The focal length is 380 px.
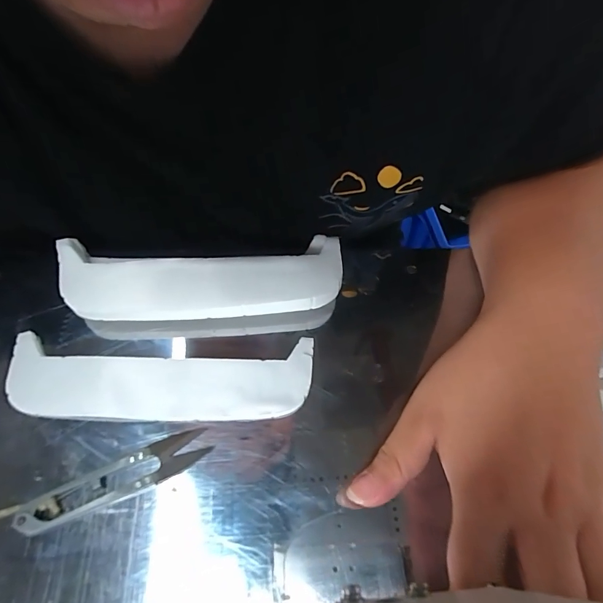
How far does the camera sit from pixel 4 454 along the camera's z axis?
22.3 cm

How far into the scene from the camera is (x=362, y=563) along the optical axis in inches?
8.15

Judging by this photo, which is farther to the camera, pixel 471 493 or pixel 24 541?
pixel 24 541

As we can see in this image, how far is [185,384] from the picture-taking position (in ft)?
0.805

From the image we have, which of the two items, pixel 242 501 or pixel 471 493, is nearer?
pixel 471 493

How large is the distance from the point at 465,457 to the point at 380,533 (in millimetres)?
73

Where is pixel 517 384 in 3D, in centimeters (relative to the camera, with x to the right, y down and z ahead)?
(10.6, 4.1, 18.4)

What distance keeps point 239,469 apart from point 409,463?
0.100m

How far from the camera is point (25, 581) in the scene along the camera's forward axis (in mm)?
195

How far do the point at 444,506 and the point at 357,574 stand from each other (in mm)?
74

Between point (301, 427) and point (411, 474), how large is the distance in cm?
7.2

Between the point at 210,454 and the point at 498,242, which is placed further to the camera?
the point at 498,242

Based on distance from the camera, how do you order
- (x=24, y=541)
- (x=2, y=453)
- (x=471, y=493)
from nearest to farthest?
(x=471, y=493) < (x=24, y=541) < (x=2, y=453)

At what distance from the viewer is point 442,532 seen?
0.776 feet

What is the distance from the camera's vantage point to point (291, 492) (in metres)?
0.223

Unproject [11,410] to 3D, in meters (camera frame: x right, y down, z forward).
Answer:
(-0.180, 0.068, 0.233)

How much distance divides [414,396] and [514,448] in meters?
0.057

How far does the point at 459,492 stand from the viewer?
18.7cm

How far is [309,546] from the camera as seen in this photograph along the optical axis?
0.687 ft

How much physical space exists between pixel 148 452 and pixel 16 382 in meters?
0.100

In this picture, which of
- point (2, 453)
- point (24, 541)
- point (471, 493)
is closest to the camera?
point (471, 493)

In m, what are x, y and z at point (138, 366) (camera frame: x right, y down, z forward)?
(-0.108, 0.043, 0.250)

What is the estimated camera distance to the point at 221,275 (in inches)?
10.33
